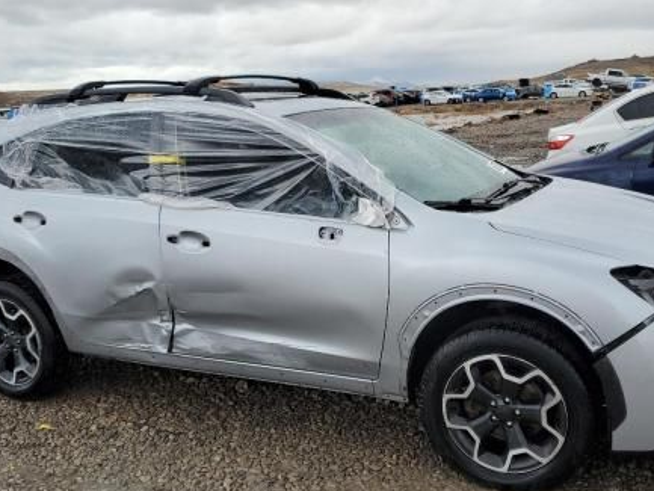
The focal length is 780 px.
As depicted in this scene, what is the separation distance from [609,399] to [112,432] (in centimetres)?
251

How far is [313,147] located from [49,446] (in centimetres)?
201

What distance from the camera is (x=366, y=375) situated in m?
3.41

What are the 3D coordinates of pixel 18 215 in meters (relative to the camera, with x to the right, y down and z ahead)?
(-1.64, -0.16, 4.29)

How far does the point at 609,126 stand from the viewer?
30.0ft

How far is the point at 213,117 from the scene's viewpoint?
13.0ft

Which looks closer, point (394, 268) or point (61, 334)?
point (394, 268)

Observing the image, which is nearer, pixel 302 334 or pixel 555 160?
pixel 302 334

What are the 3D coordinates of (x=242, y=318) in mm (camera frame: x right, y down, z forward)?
(-391, 337, 3645)

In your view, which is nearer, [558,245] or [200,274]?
[558,245]

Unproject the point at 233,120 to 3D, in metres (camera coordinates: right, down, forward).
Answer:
(-0.46, -0.61, 3.91)

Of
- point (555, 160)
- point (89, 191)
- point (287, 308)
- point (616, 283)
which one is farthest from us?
point (555, 160)

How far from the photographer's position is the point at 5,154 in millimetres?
4553

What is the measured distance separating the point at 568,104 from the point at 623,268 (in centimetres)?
4197

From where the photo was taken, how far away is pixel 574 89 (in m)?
58.3

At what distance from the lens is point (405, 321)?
3.26 metres

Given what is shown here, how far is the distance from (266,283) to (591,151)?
4.81 m

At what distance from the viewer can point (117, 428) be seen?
4.14 metres

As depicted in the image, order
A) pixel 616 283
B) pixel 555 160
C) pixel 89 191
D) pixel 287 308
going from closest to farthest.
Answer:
pixel 616 283, pixel 287 308, pixel 89 191, pixel 555 160

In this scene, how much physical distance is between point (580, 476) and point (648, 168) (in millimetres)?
4018

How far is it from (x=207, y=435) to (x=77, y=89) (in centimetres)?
221

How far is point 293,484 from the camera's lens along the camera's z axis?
136 inches

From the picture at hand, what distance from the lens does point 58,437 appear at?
4080mm
